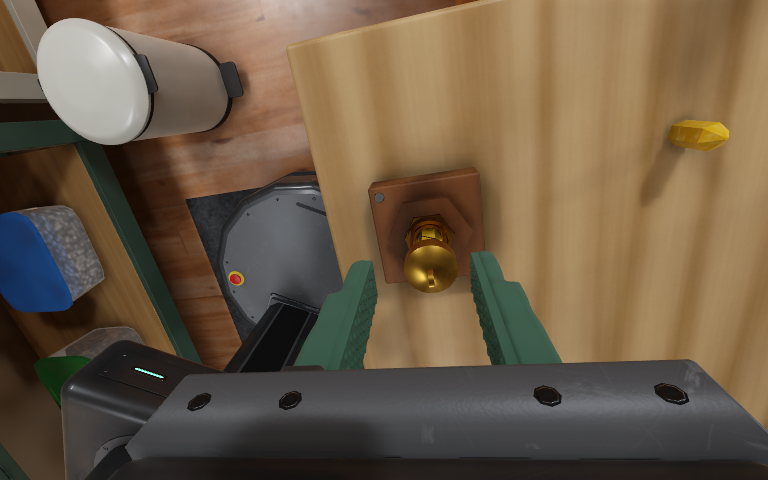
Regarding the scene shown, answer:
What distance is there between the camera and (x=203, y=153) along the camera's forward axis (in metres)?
1.14

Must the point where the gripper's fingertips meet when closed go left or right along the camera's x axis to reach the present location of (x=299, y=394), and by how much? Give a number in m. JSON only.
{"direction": "left", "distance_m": 0.036}

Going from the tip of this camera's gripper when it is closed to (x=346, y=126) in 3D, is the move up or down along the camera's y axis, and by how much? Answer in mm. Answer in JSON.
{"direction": "up", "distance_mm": 92}

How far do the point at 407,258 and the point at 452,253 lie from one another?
0.077 ft

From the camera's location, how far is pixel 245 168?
114.4 centimetres

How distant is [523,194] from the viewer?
0.23 meters

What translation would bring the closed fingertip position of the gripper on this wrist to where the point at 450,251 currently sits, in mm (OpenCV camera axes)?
(16, -11, 13)

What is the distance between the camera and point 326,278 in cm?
98.0

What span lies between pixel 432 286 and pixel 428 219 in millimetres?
58

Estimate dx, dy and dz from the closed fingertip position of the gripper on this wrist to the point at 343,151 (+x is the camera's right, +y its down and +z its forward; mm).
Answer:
(-46, -77, 71)

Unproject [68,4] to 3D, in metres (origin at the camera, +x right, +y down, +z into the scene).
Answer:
(-0.938, -0.700, 1.009)

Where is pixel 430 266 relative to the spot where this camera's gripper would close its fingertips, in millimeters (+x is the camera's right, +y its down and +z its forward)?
(5, -3, 9)

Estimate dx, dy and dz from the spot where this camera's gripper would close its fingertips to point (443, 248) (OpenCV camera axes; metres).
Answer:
(0.012, -0.012, 0.011)

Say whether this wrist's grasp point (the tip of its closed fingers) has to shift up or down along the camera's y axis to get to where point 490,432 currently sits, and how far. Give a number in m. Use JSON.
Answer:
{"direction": "down", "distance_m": 0.016}

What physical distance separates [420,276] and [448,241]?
48 mm

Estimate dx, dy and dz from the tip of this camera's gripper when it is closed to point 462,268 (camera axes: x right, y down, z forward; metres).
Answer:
(0.036, 0.003, 0.073)

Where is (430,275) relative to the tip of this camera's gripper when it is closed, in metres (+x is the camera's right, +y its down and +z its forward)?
(0.004, 0.001, 0.003)

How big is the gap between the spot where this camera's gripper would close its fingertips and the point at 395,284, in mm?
109

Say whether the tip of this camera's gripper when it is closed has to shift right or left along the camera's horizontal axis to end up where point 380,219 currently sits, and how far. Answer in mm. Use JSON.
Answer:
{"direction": "left", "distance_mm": 21}

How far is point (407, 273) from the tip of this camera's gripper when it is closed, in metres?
0.02
